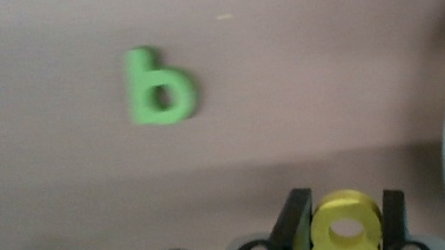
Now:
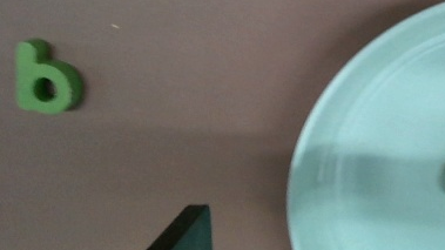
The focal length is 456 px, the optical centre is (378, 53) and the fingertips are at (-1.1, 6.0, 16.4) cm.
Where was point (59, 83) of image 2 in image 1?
[175, 89]
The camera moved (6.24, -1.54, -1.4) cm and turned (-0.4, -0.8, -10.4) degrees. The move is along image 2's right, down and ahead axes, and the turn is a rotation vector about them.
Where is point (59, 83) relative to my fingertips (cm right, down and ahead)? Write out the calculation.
Same point in image 1: (175, 89)
Lens distortion: small
Corrected for the turn = (175, 89) rotated by (0.4, 0.8, 10.4) degrees = (180, 49)
Shift in x = 180 - 59 = 121 px
Pixels from centre = 180 - 378 = -198 px
Depth = (focal length * move right - pixels from centre * move ahead) / shift = (456 * 6.24 - (-198) * (-1.4)) / 121 = (2845.44 - 277.2) / 121 = 2568.24 / 121 = 21.2 cm
Right of the camera ~ -15.0 cm
Down from the camera ~ 1.4 cm
From the fingertips = (right, down, depth) - fingertips = (-15.0, 1.4, 21.2) - (-1.1, 6.0, 16.4) = (-13.9, -4.6, 4.8) cm
Between the fingers? no
